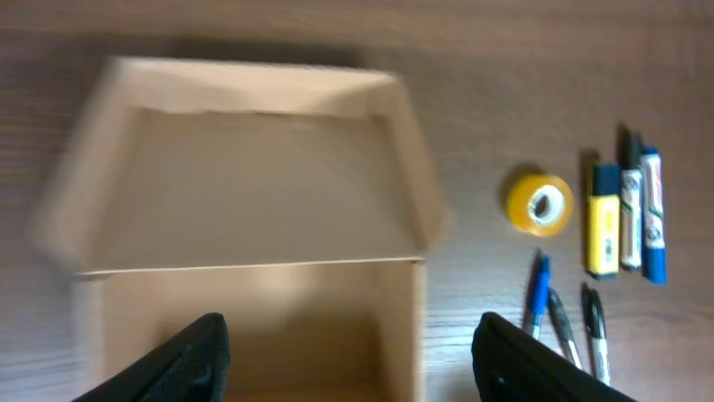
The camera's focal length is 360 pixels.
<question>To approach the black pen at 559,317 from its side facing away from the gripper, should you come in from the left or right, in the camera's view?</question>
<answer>right</answer>
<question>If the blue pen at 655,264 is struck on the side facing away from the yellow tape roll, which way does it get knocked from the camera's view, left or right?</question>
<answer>left</answer>
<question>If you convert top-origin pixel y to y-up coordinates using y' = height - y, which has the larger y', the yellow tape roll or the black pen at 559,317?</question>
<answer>the yellow tape roll</answer>
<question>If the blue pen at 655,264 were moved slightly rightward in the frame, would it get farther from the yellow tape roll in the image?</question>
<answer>yes</answer>
